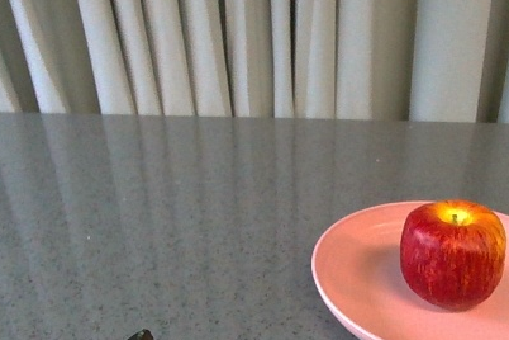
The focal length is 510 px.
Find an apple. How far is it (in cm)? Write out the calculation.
Location: (455, 239)
Edge pixels: (453, 201), (453, 310)
Size in the image = 310 - 201 = 109 px
Actual size ≈ 7.2 cm
Distance = focal length · actual size / size in the image = 510 · 7.2 / 109 = 33.7 cm
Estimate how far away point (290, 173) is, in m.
0.57
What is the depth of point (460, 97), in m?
0.72
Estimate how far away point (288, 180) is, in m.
0.55
